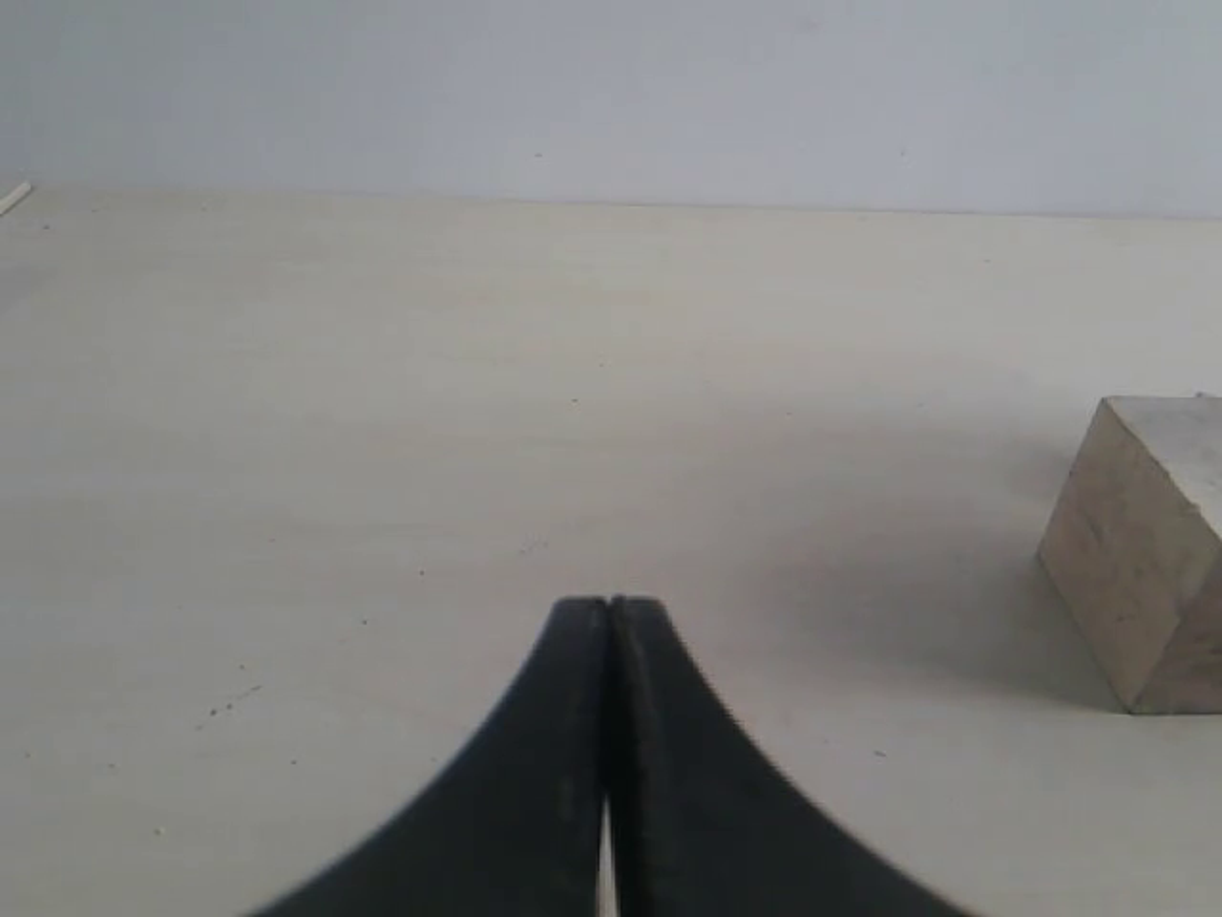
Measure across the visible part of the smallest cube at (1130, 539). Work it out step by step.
True span ~ 10.6 cm
Edge pixels: (1130, 398), (1130, 711)
Span in pixels = 711 - 398 = 313 px
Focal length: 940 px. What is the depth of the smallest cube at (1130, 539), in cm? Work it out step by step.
Depth = focal length * true span / span in pixels = 940 * 10.6 / 313 = 31.8 cm
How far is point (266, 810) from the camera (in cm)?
28.4
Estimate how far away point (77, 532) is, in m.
0.384
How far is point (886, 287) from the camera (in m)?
0.571
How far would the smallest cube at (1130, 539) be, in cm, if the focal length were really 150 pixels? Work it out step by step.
Depth = focal length * true span / span in pixels = 150 * 10.6 / 313 = 5.1 cm
